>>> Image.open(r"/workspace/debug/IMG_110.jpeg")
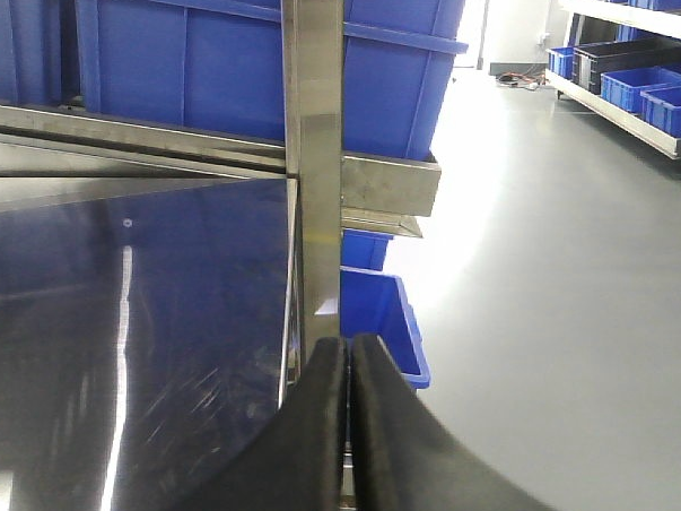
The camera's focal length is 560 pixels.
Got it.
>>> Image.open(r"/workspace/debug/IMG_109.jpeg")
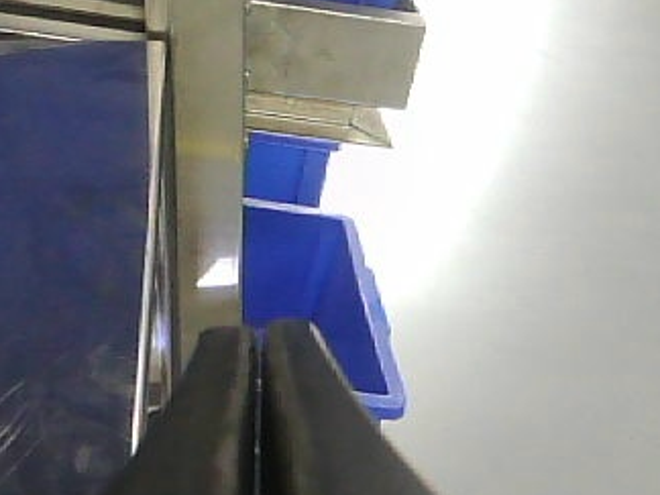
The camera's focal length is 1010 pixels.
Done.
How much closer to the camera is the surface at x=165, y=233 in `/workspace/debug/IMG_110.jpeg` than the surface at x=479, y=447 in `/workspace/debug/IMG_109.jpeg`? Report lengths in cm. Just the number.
96.2

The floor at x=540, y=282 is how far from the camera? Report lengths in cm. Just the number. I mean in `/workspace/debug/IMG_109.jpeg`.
184.8

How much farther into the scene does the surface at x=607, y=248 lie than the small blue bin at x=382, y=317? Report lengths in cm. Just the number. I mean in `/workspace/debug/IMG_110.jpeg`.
92.5

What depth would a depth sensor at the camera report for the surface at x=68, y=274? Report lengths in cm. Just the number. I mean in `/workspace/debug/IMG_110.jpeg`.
44.8

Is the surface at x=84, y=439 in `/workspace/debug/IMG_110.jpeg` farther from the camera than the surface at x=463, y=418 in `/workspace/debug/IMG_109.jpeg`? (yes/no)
no

